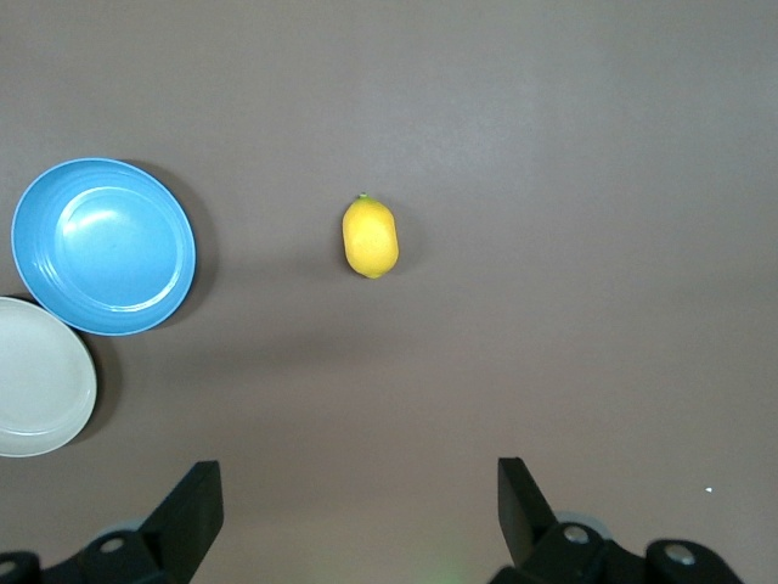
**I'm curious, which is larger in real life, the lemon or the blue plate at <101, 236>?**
blue plate

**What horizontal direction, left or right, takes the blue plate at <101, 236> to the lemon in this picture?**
right

